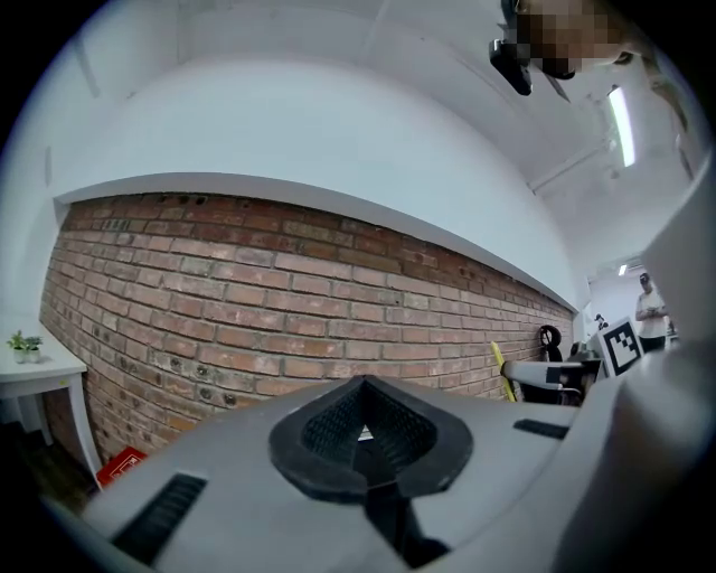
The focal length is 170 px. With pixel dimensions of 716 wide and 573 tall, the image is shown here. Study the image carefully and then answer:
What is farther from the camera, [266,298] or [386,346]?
[386,346]

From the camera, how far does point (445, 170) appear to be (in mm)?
626

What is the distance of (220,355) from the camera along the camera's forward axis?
0.359 metres

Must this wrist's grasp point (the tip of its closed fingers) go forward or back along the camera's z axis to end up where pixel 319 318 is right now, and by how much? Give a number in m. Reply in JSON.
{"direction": "forward", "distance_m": 0.360}

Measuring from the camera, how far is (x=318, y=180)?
1.312 ft

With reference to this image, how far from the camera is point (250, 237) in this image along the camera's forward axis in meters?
0.450

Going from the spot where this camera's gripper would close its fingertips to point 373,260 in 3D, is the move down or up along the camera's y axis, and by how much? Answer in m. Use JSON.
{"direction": "up", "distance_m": 0.145}

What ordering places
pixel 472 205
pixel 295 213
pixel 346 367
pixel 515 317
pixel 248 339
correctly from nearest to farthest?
pixel 248 339 < pixel 346 367 < pixel 295 213 < pixel 472 205 < pixel 515 317

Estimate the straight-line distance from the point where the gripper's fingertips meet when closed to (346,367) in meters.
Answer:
0.394

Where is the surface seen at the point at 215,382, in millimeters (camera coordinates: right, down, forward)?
(-386, 255, 335)

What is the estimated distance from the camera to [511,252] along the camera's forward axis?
678 mm

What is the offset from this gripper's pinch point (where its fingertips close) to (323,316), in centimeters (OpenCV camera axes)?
(-10.9, 3.0, 36.5)

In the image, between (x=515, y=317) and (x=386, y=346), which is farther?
(x=515, y=317)

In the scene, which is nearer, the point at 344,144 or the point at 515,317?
the point at 344,144

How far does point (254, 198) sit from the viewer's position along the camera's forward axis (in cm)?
47.4

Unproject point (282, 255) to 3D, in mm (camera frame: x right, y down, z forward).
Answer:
(-227, -94, 471)

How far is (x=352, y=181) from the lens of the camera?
43.4 cm

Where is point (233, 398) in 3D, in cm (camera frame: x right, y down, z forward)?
(-33.7, 30.0, 34.1)

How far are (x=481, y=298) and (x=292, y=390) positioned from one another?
0.861 metres

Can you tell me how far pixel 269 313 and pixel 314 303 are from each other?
131mm

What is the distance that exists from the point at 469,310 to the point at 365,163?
0.708 meters

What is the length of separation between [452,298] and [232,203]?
0.891m

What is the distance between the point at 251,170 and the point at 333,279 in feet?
1.261

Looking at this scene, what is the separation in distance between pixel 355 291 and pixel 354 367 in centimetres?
22.8

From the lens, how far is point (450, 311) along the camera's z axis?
2.050ft

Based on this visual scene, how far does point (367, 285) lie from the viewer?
535 mm

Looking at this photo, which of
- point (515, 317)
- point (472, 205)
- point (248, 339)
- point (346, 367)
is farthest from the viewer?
point (515, 317)
